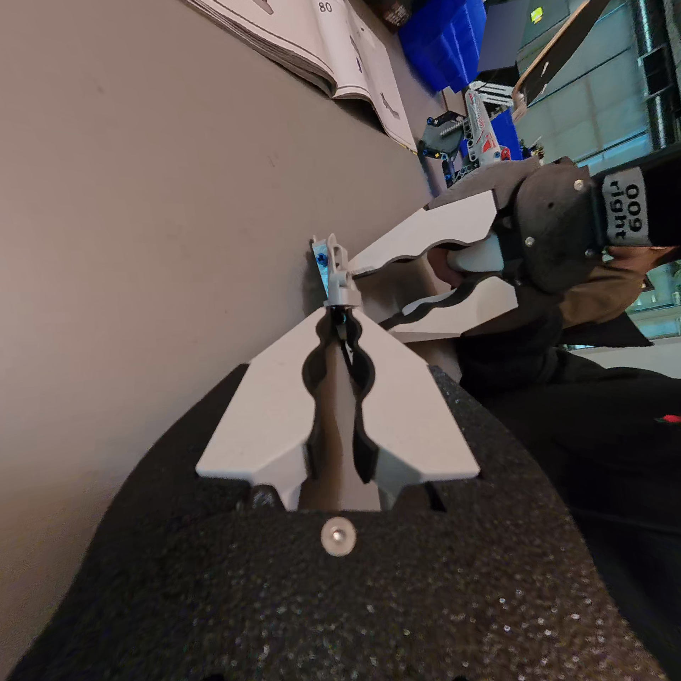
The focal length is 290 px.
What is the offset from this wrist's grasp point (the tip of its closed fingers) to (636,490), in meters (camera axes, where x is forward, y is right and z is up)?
(0.041, 0.201, -0.116)

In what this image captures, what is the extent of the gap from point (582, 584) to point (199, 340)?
0.383 feet

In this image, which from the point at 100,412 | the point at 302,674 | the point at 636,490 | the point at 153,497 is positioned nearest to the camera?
the point at 302,674

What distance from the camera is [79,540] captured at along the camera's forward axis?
0.238 ft

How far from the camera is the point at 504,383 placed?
0.326m

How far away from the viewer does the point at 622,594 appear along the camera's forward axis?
166mm

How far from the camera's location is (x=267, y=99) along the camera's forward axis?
16.3 cm

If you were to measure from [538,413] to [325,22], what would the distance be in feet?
1.244

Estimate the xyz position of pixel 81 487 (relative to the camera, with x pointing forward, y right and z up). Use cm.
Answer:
(7.5, -6.8, -3.8)

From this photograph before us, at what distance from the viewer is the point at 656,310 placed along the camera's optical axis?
3612 millimetres

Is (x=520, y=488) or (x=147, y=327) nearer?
(x=520, y=488)

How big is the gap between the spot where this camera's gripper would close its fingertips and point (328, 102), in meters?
0.178

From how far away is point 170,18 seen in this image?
0.122m

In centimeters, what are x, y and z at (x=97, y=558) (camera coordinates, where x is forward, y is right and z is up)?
(5.0, -4.3, -3.8)

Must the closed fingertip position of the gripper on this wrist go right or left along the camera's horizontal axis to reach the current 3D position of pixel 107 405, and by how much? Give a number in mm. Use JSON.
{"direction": "left", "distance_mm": 67}

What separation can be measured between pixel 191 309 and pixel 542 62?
1331mm

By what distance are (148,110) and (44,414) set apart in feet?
0.366

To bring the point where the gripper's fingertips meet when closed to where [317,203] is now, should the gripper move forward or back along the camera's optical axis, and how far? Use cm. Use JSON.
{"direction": "forward", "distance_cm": 2.7}

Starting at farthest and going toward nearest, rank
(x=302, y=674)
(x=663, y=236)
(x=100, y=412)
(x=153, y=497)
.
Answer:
1. (x=663, y=236)
2. (x=100, y=412)
3. (x=153, y=497)
4. (x=302, y=674)

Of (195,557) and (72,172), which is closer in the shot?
(195,557)

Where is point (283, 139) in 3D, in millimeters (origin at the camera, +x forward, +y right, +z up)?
(166, -33, 117)

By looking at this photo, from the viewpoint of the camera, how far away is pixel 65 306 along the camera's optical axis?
79 mm

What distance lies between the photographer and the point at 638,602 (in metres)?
0.161

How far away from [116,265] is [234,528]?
0.285 ft

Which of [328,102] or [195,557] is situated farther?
[328,102]

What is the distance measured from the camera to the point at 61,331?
7.8 cm

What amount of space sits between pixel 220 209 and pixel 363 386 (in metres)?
0.097
